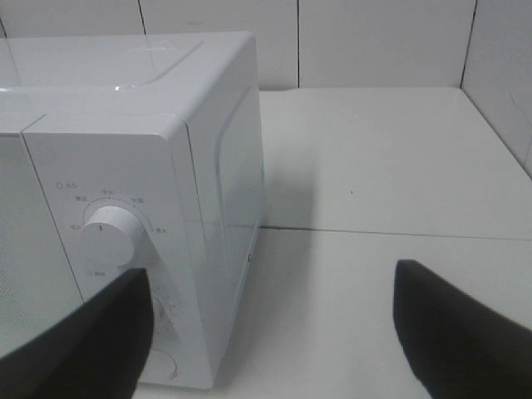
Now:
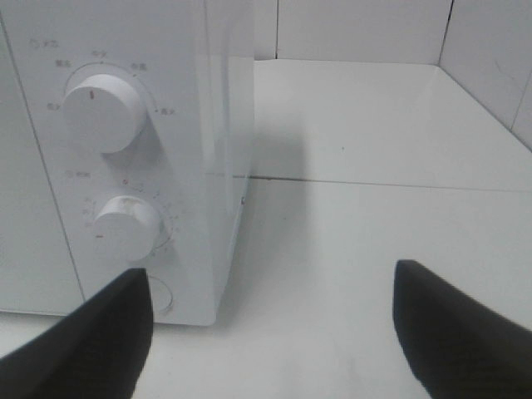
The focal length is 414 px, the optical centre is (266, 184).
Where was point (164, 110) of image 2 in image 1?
[158, 229]
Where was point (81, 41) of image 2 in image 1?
[93, 185]
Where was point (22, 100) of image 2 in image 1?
[51, 223]
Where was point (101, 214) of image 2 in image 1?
hidden
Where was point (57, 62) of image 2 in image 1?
[77, 198]
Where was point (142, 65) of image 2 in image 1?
[139, 199]
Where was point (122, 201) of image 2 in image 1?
hidden
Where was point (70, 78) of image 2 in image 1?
[85, 209]
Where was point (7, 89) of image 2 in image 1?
[39, 215]
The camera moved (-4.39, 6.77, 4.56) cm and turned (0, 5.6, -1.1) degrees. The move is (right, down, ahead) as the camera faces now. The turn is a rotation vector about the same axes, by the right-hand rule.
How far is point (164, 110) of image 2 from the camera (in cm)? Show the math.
Match in image 1: (158, 229)
Lens distortion: small
With the camera's turn undone = (158, 229) rotated by (0, -5.6, 1.1) degrees = (113, 228)
Shift in y = 228 - 110 = 118 px
Pixels from centre = 228 - 184 = 44 px
Depth = (focal length × move down - pixels from centre × move ahead) / shift = (414 × 6.77 - 44 × 4.56) / 118 = (2802.78 - 200.64) / 118 = 2602.14 / 118 = 22.1 cm
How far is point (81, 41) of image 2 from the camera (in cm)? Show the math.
Match in image 1: (93, 185)
Lens distortion: small
With the camera's turn undone = (93, 185) rotated by (0, -5.6, 1.1) degrees = (43, 181)
Shift in y = 181 - 41 = 140 px
Pixels from centre = 181 - 184 = -3 px
Depth = (focal length × move down - pixels from centre × move ahead) / shift = (414 × 6.77 - (-3) × 4.56) / 140 = (2802.78 - (-13.68)) / 140 = 2816.46 / 140 = 20.1 cm
